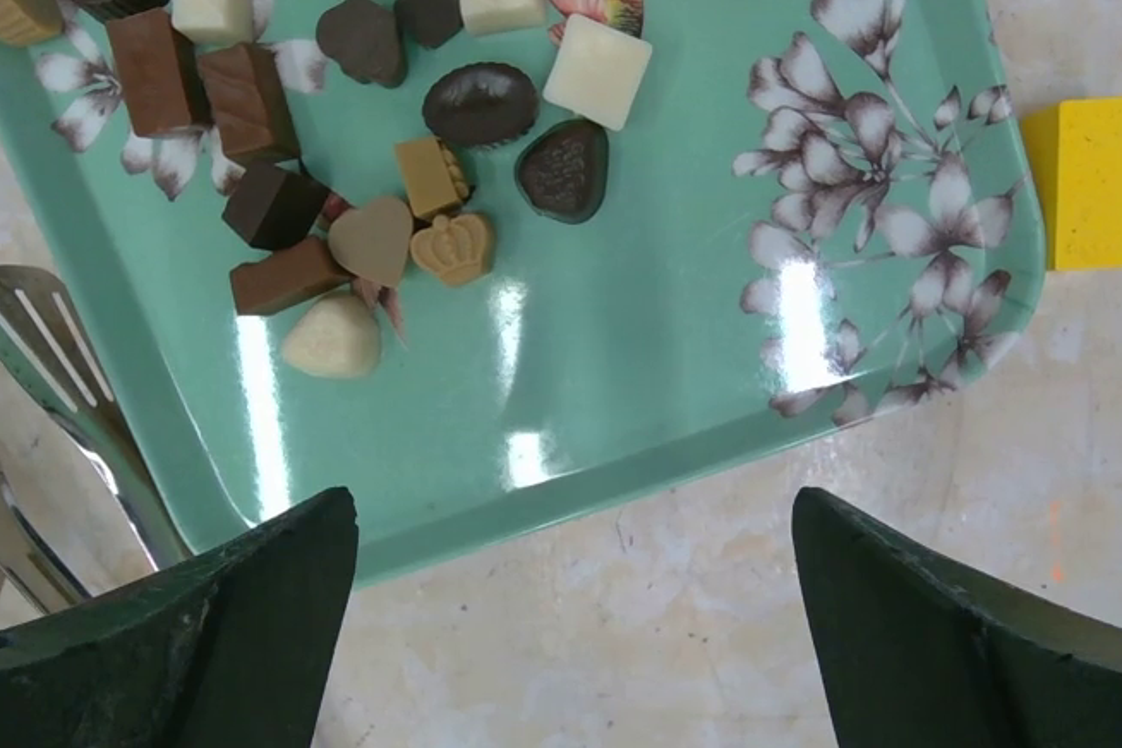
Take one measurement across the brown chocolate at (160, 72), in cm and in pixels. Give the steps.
True size ≈ 2.5 cm
Edge pixels: (120, 83), (194, 63)
Size in pixels = √((194 − 120)² + (83 − 63)²) = 77 px
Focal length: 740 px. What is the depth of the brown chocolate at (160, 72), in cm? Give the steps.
Depth = focal length × true size ÷ size in pixels = 740 × 2.5 ÷ 77 = 24.0 cm
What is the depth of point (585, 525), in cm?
27.3
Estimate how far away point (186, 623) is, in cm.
8.4
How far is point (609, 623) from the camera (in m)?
0.28
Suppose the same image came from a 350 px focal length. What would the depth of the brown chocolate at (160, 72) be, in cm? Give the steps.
Depth = focal length × true size ÷ size in pixels = 350 × 2.5 ÷ 77 = 11.4 cm
